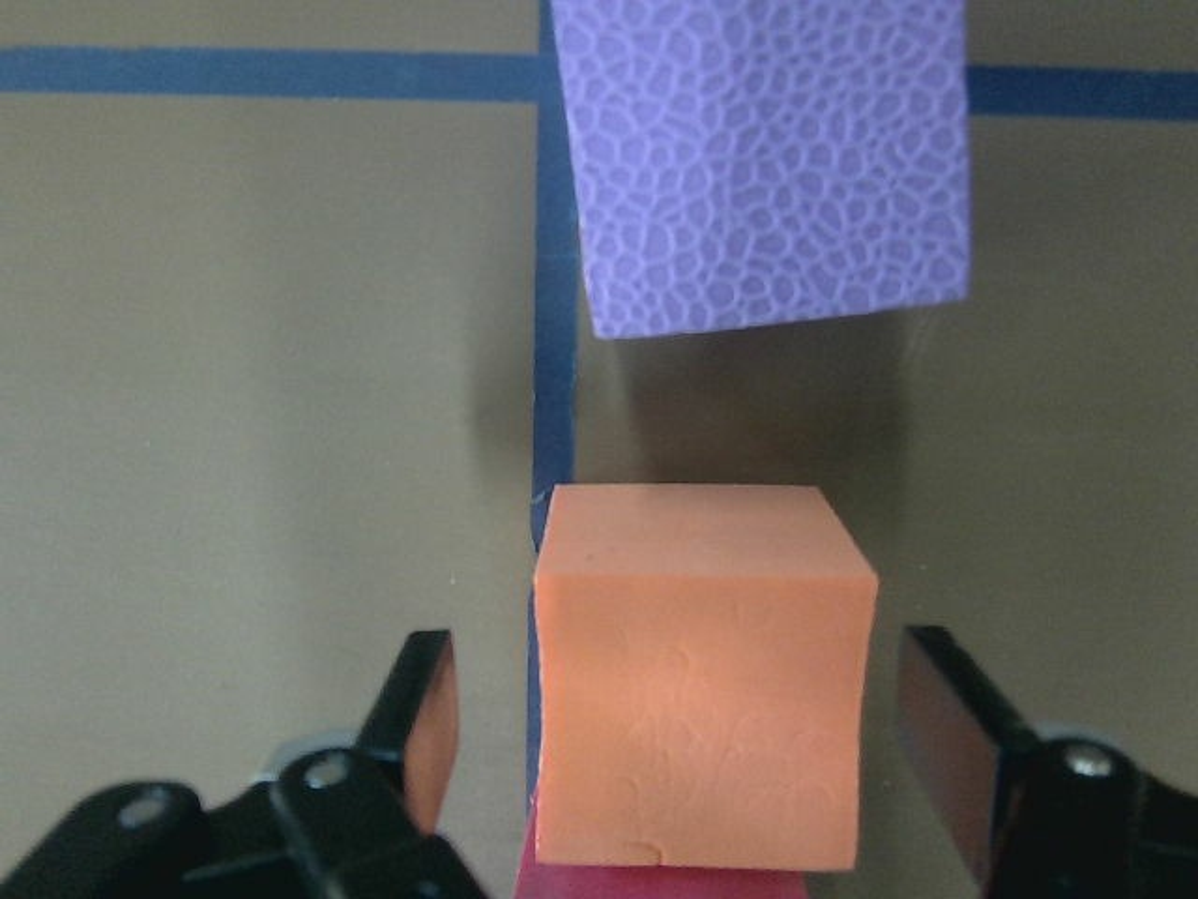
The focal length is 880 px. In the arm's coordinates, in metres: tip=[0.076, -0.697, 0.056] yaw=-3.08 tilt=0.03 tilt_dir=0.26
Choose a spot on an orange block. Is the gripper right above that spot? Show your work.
Orange block: pixel (704, 609)
Going straight down, the gripper lands at: (677, 658)
Offset right in the picture ≈ 0.004 m
Offset up in the picture ≈ 0.013 m
Picture right, in the arm's axes = (cos(yaw), sin(yaw)) = (cos(-3.08), sin(-3.08)) = (-0.998, -0.062)
Picture up, in the arm's axes = (-sin(yaw), cos(yaw)) = (0.062, -0.998)
Move = offset right × picture right + offset up × picture up = 0.004 × (-0.998, -0.062) + 0.013 × (0.062, -0.998) = (-0.003, -0.013) m
Goal = tip + move = (0.076, -0.697) + (-0.003, -0.013) = (0.073, -0.710) m
Length of the move = √((-0.003)² + (-0.013)²) = 0.013 m
Lined up (within 0.02 m)? 0.013 < 0.02, so yes
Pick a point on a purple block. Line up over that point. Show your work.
Purple block: pixel (768, 148)
Going straight down, the gripper lands at: (677, 658)
Offset right in the picture ≈ 0.012 m
Offset up in the picture ≈ 0.087 m
Picture right, in the arm's axes = (cos(yaw), sin(yaw)) = (cos(-3.08), sin(-3.08)) = (-0.998, -0.062)
Picture up, in the arm's axes = (-sin(yaw), cos(yaw)) = (0.062, -0.998)
Move = offset right × picture right + offset up × picture up = 0.012 × (-0.998, -0.062) + 0.087 × (0.062, -0.998) = (-0.007, -0.088) m
Goal = tip + move = (0.076, -0.697) + (-0.007, -0.088) = (0.069, -0.785) m
Length of the move = √((-0.007)² + (-0.088)²) = 0.088 m
Lined up to begin with (within 0.02 m)? 0.088 ≥ 0.02, so no
